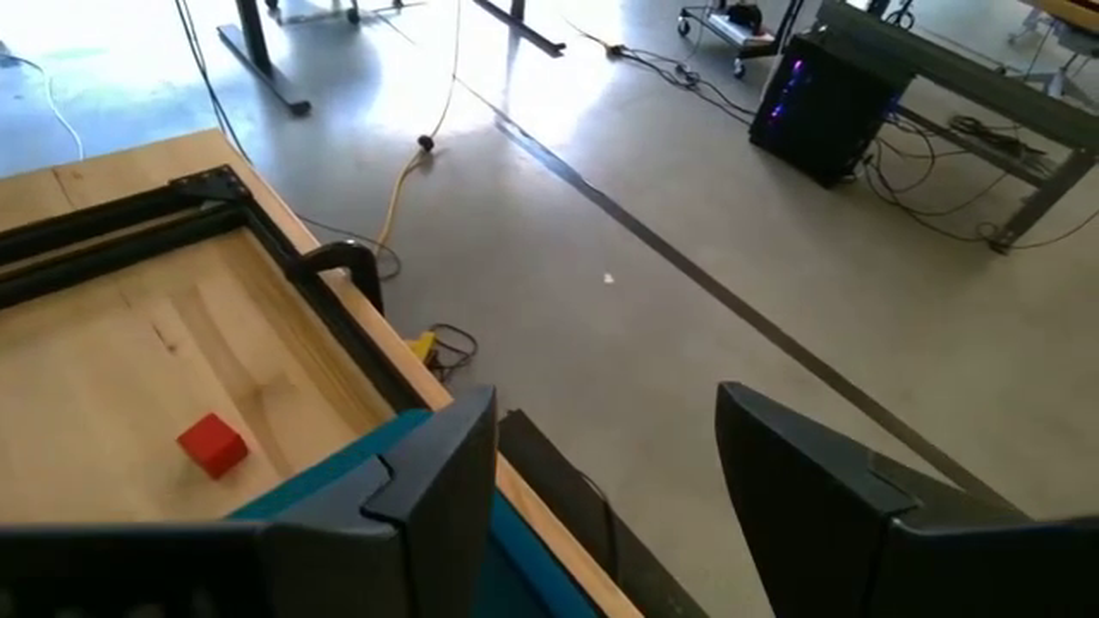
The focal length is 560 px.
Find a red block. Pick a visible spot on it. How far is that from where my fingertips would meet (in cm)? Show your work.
Where the fingertips would meet: at (612, 406), depth ≈ 10.9 cm
Red block: at (212, 443), depth ≈ 39.5 cm
Forward = object depth − fingertip depth = 39.5 − 10.9 = 28.6 cm
Right of the fingertips ≈ -25.9 cm
Down from the fingertips ≈ 7.6 cm
Distance = √(forward² + right² + down²) = √(28.6² + (-25.9)² + 7.6²) = 39.3 cm
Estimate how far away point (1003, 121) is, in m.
2.946
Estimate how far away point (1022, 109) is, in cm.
223.6
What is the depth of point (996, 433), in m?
1.732
